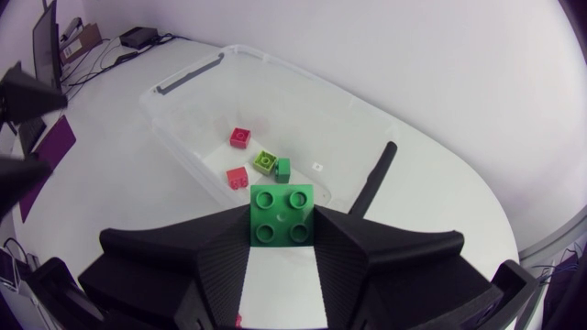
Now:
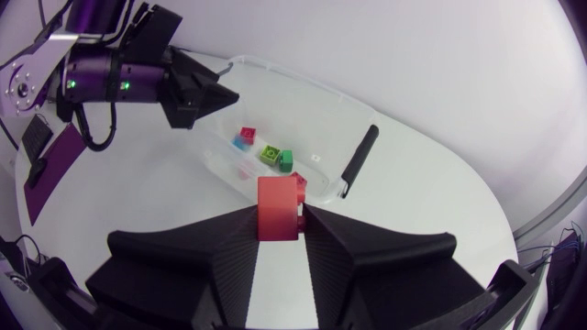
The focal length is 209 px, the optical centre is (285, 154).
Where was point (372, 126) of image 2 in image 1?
[390, 143]
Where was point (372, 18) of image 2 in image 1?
[389, 9]
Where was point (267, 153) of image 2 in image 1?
[261, 160]
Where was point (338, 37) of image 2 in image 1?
[349, 28]
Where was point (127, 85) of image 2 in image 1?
moved
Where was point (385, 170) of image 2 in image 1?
[396, 182]
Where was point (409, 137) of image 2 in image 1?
[422, 143]
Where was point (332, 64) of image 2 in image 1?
[341, 58]
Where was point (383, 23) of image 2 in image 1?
[401, 15]
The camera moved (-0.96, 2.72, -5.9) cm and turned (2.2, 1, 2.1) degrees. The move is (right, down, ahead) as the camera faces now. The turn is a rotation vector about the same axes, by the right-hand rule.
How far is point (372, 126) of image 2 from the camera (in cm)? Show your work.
Match in image 1: (390, 143)
Lens distortion: too large to triangulate
Depth ≈ 25.4 cm
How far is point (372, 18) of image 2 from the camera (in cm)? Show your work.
Match in image 1: (389, 9)
Lens distortion: too large to triangulate
Depth ≈ 40.6 cm
